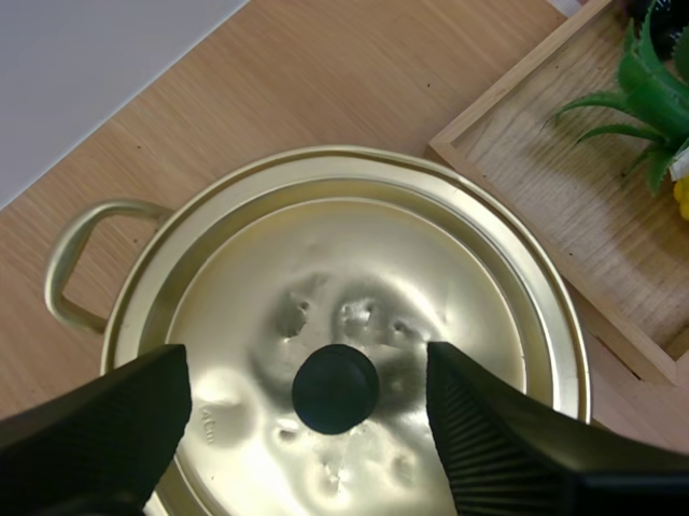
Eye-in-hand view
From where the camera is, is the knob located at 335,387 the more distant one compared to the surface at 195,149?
No
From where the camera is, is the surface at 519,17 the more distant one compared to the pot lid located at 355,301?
Yes
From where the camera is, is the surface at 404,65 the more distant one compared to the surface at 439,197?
Yes
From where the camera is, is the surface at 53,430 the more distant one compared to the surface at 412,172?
No
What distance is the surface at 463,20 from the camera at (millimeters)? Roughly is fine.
246 millimetres
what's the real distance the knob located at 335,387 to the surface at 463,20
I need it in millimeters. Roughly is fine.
227 millimetres
